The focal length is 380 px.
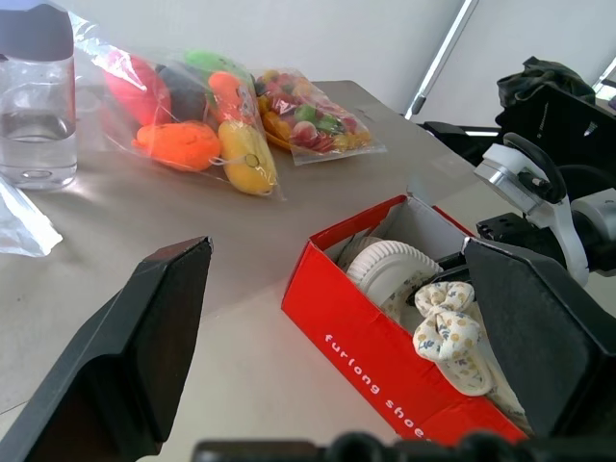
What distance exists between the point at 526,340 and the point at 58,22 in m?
0.310

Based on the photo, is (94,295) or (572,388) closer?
(572,388)

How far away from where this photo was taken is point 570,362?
64mm

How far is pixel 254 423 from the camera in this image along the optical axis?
23.5 centimetres

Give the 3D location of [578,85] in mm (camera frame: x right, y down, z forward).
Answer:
(798, -436, 1102)

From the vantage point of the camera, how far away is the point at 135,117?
335 millimetres

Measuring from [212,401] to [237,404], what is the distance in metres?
0.016

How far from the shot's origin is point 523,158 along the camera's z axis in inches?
9.32

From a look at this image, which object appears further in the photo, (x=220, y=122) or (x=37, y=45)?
(x=220, y=122)

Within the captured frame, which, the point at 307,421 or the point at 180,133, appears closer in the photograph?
the point at 307,421

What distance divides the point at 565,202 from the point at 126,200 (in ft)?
1.080

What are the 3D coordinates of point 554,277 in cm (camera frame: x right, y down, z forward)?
(4.7, 0.9, 7.2)

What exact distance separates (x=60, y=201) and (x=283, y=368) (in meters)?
0.214

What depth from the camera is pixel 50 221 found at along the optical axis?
0.264 metres

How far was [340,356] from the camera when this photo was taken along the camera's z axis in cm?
27.1

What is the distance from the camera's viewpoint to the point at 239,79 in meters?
0.425

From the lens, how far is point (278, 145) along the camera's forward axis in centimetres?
47.5
